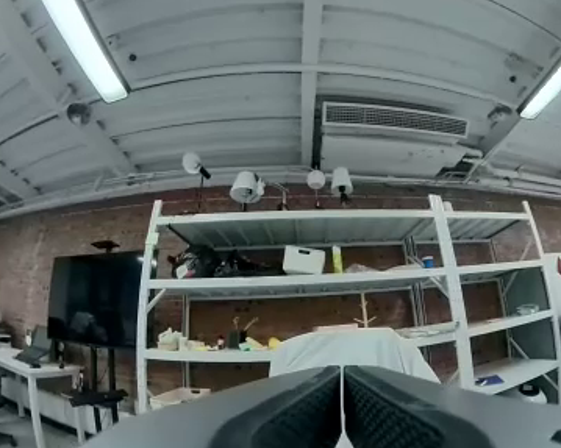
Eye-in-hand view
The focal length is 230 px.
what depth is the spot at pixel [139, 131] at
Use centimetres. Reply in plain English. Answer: The estimated depth of the spot at pixel [139, 131] from the camera is 219.7 centimetres.
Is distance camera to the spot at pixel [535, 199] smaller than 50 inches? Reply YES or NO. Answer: NO
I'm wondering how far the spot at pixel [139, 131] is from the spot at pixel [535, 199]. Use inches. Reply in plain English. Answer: Between the spot at pixel [535, 199] and the spot at pixel [139, 131], the distance is 185.2 inches.
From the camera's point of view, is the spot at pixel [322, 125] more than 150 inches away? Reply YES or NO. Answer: NO
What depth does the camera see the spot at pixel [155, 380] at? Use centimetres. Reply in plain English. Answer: In this image, the depth of the spot at pixel [155, 380] is roughly 173.7 centimetres.
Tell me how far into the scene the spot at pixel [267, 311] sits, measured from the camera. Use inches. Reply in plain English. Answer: From the viewpoint of this photo, the spot at pixel [267, 311] is 73.8 inches away.
